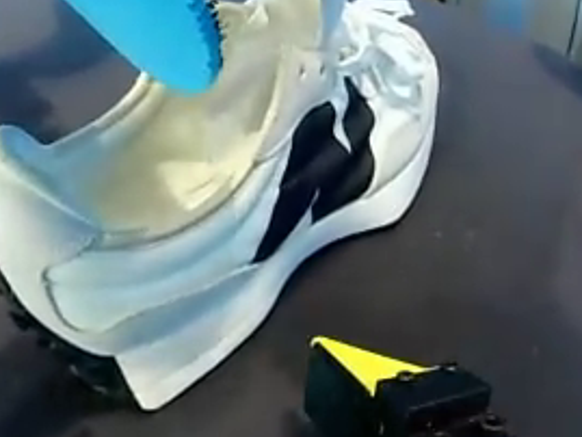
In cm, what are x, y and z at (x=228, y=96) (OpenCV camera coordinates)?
(-3.0, -6.0, 22.0)

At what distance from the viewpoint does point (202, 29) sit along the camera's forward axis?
0.296 feet

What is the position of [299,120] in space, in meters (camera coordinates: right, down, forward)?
(0.004, -0.036, 0.168)

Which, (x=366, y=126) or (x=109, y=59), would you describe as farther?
(x=109, y=59)

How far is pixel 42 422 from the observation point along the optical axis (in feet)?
0.559

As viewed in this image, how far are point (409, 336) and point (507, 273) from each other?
6.9 centimetres

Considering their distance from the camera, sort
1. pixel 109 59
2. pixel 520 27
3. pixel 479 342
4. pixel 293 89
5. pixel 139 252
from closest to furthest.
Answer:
pixel 139 252 → pixel 293 89 → pixel 479 342 → pixel 109 59 → pixel 520 27

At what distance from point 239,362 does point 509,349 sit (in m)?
0.132

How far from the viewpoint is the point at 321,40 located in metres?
0.172

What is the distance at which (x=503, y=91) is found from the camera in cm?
33.5

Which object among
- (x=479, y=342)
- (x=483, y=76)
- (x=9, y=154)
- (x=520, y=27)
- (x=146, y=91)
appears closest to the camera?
(x=9, y=154)

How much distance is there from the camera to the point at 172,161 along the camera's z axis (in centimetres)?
21.0

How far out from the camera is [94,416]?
0.578 feet

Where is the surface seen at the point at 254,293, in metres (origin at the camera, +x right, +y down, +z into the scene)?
(-0.015, 0.032, 0.194)

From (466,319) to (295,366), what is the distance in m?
0.087

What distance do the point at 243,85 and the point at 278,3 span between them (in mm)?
45

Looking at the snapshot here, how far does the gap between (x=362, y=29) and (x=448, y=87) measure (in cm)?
16.2

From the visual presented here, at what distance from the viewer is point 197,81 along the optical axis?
11.9 cm

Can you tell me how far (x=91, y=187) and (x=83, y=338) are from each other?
0.060m

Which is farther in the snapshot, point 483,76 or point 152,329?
point 483,76

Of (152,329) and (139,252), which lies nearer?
(139,252)

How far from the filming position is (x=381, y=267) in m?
0.233

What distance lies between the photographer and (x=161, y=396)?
17.5 centimetres
